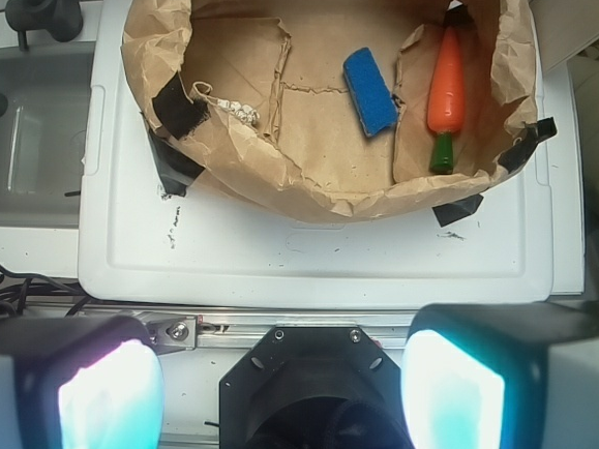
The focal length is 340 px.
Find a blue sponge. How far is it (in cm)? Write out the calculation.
Location: (370, 91)
Opposite edges: (354, 52), (383, 129)
Apparent size = √((383 - 354)² + (129 - 52)²) = 82 px
Physical size ≈ 7.2 cm
Depth = focal length × physical size / apparent size = 340 × 7.2 / 82 = 29.9 cm
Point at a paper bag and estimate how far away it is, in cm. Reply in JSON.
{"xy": [266, 172], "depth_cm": 17.3}
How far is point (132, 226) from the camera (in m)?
0.292
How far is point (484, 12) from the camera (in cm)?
22.5
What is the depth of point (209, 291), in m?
0.285
